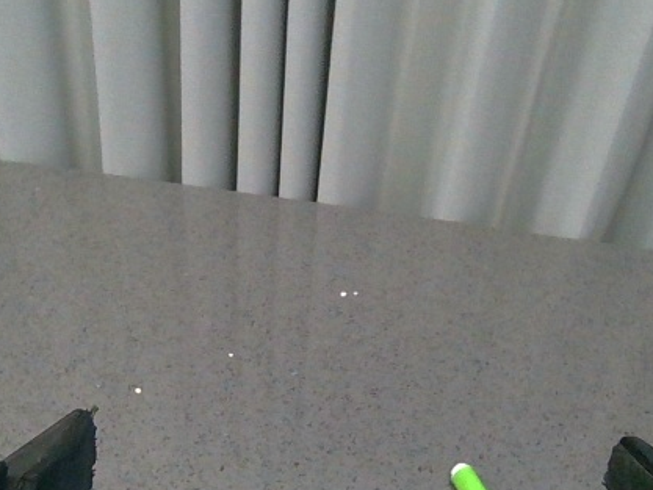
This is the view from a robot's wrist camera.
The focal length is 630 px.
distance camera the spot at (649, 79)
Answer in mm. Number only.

631

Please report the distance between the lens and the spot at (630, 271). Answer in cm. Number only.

64.2

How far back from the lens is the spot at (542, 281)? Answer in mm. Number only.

613

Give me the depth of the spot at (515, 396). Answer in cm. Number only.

45.8

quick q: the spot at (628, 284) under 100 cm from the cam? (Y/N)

Y.

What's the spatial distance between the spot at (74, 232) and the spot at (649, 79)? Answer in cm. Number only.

58.7

